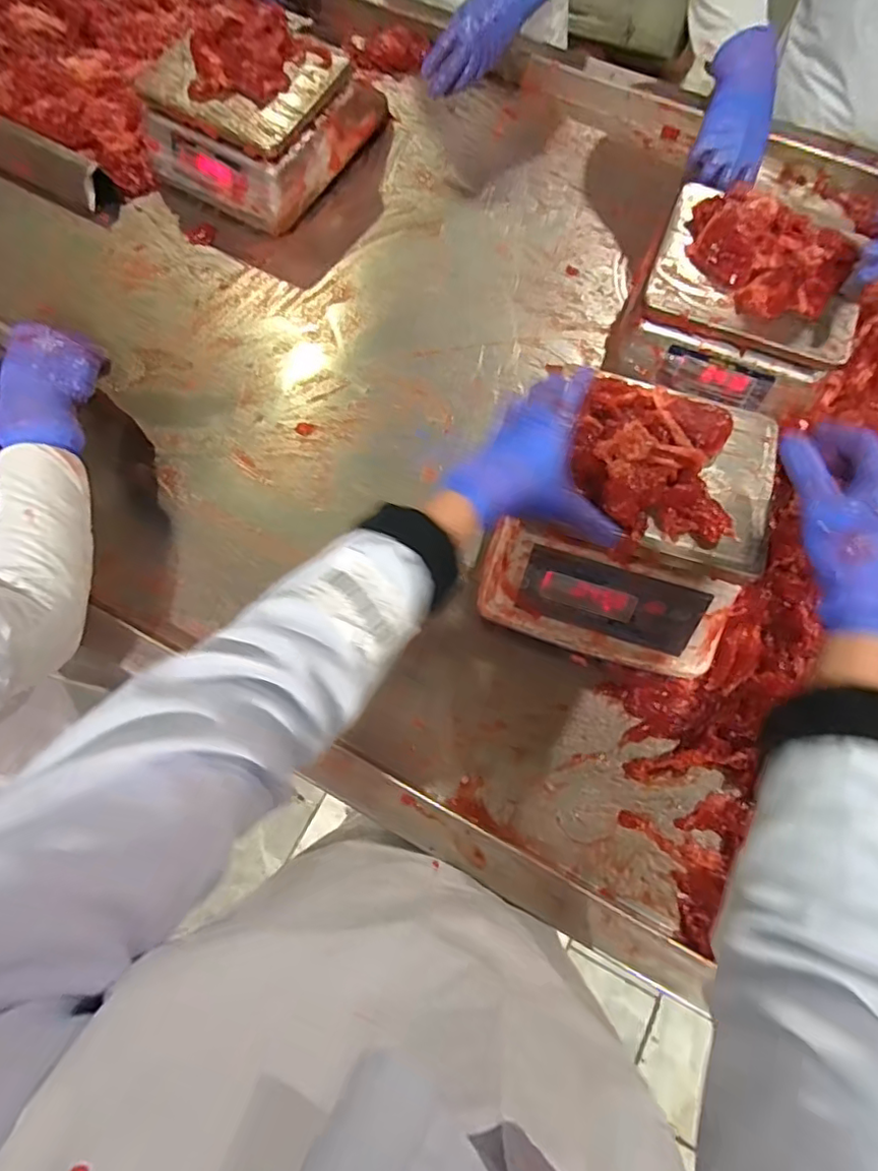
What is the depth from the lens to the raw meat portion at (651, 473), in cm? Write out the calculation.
Edges: (636, 383), (636, 541)
Actual span parallel to the image plane ≈ 13.3 cm
Span in the image = 541 − 383 = 158 px
Focal length ≈ 600 px
Depth = focal length × actual span / span in the image = 600 × 13.3 / 158 = 50.5 cm
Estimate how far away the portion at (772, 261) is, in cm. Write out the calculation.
Edges: (692, 212), (840, 290)
Actual span parallel to the image plane ≈ 17.9 cm
Span in the image = √((840 − 692)² + (290 − 212)²) = 167 px
Depth = focal length × actual span / span in the image = 600 × 17.9 / 167 = 64.3 cm
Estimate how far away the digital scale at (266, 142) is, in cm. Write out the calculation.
Edges: (144, 120), (388, 120)
Actual span parallel to the image plane ≈ 33.0 cm
Span in the image = 388 − 144 = 244 px
Depth = focal length × actual span / span in the image = 600 × 33.0 / 244 = 81.1 cm
